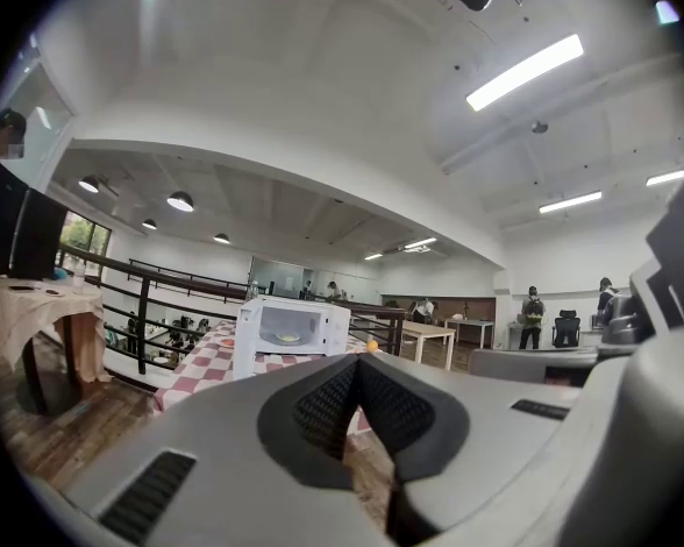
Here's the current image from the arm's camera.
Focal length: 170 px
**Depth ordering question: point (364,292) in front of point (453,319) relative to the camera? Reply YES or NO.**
NO

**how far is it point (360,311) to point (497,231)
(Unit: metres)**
The distance is about 3.83 meters.

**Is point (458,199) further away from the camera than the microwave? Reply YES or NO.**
YES

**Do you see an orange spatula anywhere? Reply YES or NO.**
NO

